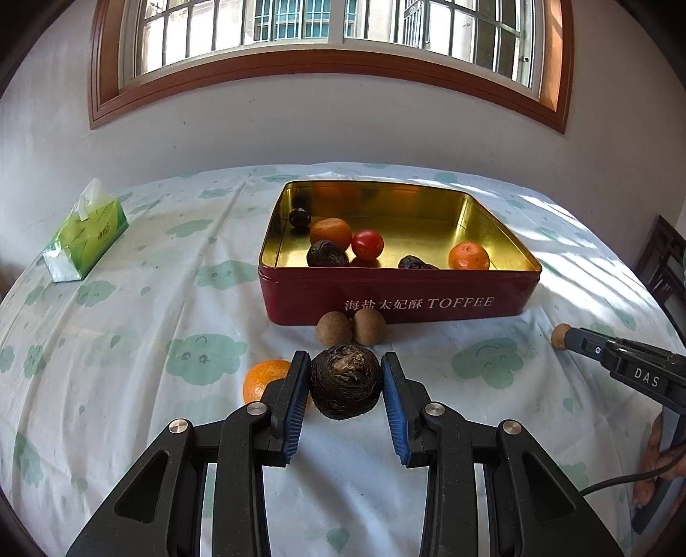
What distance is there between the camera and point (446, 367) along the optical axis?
169 millimetres

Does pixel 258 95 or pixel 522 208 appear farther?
pixel 258 95

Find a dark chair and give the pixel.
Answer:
(664, 266)

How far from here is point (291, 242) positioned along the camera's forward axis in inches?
10.88

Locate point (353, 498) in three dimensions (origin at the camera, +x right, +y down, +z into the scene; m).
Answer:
(0.004, 0.107, 0.104)

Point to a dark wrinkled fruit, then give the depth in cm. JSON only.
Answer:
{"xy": [346, 380], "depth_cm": 10.5}

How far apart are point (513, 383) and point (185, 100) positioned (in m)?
0.831

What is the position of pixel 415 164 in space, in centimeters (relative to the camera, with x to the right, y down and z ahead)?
(19.4, -34.4, 64.4)

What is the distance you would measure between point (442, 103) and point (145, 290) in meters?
0.743

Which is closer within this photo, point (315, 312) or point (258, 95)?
point (315, 312)

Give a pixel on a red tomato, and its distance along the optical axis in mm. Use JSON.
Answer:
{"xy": [368, 244], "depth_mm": 242}

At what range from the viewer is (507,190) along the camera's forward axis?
52.2 centimetres

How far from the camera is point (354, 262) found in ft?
0.831

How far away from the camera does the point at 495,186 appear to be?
1.712 feet

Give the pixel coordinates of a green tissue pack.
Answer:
(86, 234)

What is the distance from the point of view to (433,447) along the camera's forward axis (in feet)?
0.212

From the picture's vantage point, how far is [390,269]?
0.540ft

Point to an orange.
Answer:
(262, 378)

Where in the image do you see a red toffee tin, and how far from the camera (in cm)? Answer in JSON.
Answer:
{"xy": [398, 301], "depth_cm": 18.1}

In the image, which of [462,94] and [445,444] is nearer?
[445,444]

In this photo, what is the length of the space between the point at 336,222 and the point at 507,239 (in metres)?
0.178

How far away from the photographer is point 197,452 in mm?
61

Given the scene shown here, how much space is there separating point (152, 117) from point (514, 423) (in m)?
0.871
